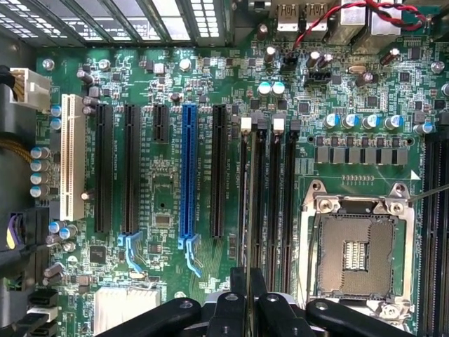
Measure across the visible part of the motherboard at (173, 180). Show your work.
True span ≈ 26.9 cm
Opposite edges: (36, 182), (423, 179)
Span in the image = √((423 − 36)² + (182 − 179)²) = 387 px
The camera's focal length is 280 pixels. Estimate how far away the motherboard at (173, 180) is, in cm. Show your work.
Depth = focal length × true span / span in the image = 280 × 26.9 / 387 = 19.5 cm
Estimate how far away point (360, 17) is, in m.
0.160
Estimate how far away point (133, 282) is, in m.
0.200
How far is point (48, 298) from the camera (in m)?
0.197
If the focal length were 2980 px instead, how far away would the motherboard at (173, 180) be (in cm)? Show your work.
Depth = focal length × true span / span in the image = 2980 × 26.9 / 387 = 207.1 cm
